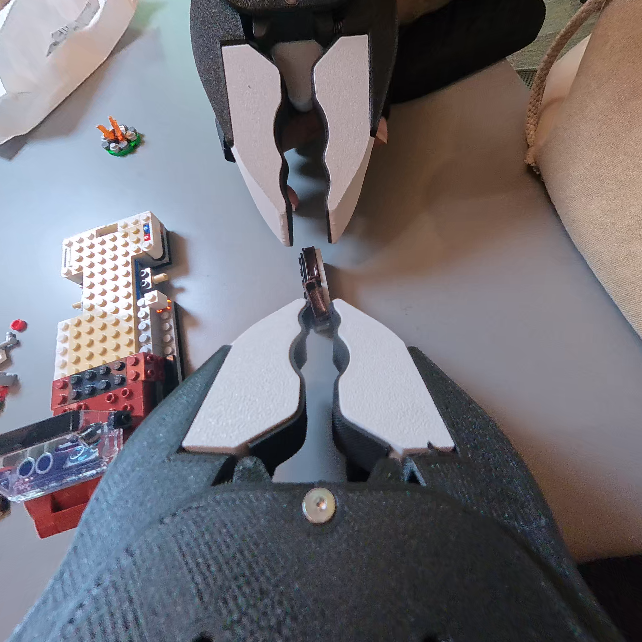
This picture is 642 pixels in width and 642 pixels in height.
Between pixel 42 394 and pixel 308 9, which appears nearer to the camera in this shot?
pixel 308 9

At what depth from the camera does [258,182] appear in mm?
141

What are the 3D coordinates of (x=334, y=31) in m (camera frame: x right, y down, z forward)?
(0.007, -0.138, 0.129)

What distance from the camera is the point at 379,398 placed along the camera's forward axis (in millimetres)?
76

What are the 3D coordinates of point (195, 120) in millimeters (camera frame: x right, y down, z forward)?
(-116, -184, 248)

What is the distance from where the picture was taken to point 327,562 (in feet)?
0.141

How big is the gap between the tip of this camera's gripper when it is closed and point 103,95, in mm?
347

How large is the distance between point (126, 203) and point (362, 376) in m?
0.250

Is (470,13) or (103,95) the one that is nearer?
(470,13)

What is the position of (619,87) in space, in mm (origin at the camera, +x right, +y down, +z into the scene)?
(142, -111, 128)

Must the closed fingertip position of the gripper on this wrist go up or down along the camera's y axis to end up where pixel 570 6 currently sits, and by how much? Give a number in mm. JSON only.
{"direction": "up", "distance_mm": 1657}

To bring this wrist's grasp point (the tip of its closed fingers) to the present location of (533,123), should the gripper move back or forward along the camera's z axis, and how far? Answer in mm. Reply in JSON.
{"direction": "forward", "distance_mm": 42}

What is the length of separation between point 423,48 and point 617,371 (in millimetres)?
263

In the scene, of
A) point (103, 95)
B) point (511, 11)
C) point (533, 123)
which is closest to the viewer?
point (533, 123)

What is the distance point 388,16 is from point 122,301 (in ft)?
0.669

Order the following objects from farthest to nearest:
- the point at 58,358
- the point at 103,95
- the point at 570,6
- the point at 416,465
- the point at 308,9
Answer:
the point at 570,6
the point at 103,95
the point at 58,358
the point at 308,9
the point at 416,465

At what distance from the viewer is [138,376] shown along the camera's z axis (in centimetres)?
14.1

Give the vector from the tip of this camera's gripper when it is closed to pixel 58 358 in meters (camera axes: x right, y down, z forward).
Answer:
(-0.153, 0.031, 0.013)

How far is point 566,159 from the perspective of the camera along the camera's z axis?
155 millimetres

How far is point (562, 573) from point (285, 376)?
0.225ft

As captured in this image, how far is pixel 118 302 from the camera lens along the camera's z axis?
0.167 meters

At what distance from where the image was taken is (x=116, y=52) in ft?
1.005

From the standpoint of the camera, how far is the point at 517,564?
0.141 ft

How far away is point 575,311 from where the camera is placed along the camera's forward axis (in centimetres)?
15.1

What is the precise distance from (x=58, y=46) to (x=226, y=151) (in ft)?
0.975

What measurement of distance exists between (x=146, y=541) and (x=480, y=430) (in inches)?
2.89
